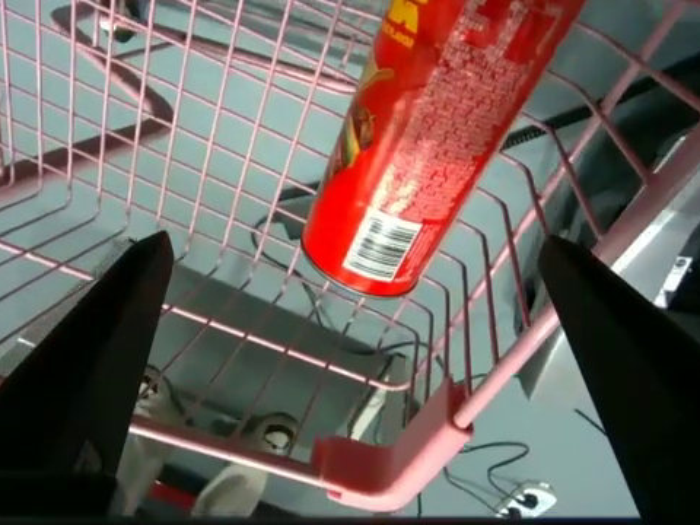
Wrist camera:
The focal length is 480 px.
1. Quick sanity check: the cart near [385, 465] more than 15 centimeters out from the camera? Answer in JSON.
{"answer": true}
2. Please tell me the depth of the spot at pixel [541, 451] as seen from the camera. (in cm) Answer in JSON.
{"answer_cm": 130.6}
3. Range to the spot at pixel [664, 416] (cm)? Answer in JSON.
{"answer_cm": 8.7}
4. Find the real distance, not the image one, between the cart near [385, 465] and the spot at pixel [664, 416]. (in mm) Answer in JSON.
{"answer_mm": 181}
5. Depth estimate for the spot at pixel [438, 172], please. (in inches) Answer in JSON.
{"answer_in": 8.1}
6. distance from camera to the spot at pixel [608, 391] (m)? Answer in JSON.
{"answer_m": 0.104}
